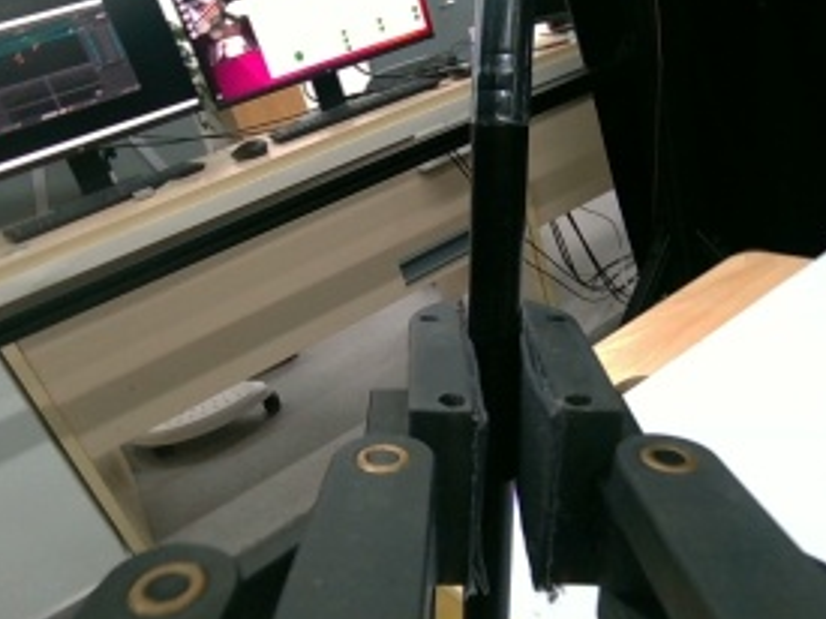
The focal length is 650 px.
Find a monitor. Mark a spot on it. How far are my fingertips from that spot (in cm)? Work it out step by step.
Where the fingertips would meet: pixel (477, 361), depth ≈ 11.4 cm
Monitor: pixel (289, 19), depth ≈ 164.8 cm
Forward = object depth − fingertip depth = 164.8 − 11.4 = 153.4 cm
Right of the fingertips ≈ -34.5 cm
Down from the fingertips ≈ -76.6 cm
Total distance = √(forward² + right² + down²) = √(153.4² + (-34.5)² + (-76.6)²) = 174.9 cm
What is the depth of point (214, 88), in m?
1.65
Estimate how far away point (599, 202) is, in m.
1.92
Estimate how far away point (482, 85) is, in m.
0.09
